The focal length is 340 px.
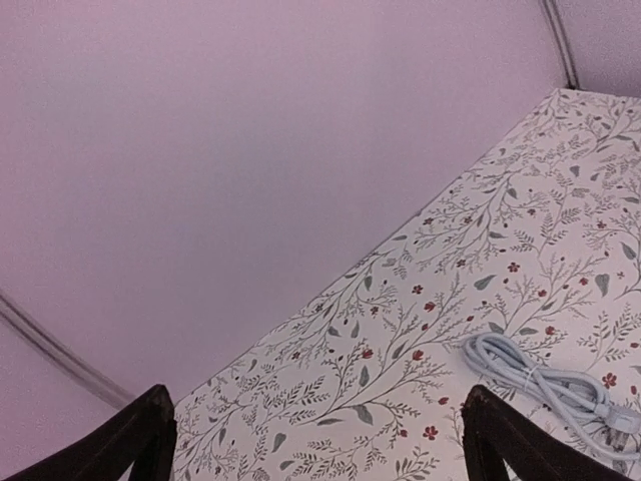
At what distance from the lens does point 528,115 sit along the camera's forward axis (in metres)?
0.611

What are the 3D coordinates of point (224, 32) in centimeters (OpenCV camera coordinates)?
(-12.4, -27.1, 39.2)

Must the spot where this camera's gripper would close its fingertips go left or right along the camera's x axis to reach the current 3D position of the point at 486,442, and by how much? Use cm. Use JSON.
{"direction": "right", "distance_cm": 4.8}

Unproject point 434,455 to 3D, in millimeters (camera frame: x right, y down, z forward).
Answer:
(121, 229, 292)

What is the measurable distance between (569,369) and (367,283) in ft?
1.110

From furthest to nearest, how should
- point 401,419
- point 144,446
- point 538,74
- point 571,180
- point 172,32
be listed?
point 538,74 > point 571,180 > point 172,32 > point 401,419 > point 144,446

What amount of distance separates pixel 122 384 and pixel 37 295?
22.9 cm

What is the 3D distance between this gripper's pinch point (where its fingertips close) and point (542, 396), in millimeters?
308

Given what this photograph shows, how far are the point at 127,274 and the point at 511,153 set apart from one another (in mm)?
694

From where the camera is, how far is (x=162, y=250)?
1.549 ft

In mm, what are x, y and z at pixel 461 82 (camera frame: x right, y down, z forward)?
(258, -274, 537)

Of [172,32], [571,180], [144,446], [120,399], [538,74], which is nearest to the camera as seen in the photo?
[144,446]

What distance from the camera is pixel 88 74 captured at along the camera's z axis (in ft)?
1.141

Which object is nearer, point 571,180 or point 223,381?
point 571,180

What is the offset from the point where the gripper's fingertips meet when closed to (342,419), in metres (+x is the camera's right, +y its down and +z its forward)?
(0.030, 0.179, 0.295)

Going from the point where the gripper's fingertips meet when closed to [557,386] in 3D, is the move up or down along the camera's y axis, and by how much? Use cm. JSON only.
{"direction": "down", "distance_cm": 10.0}

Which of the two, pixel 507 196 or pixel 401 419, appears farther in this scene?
pixel 507 196

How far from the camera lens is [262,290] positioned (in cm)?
55.5

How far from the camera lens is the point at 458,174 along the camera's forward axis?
60.7 centimetres

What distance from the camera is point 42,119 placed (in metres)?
0.343

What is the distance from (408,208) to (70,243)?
0.559 metres

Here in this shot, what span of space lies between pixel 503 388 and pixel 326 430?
0.222 meters

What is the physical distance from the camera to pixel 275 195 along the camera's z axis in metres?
0.503

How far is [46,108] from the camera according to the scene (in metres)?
0.340

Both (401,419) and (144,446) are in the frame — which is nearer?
(144,446)

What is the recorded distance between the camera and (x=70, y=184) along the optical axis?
390 mm

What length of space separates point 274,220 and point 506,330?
358mm
